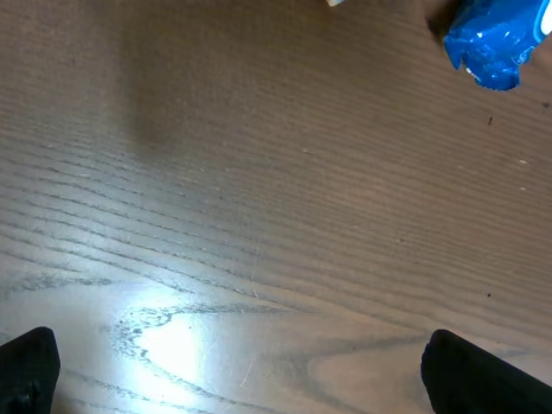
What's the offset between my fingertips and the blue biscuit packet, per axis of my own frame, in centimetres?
12.6cm to the right, 7.2cm up, 13.3cm forward

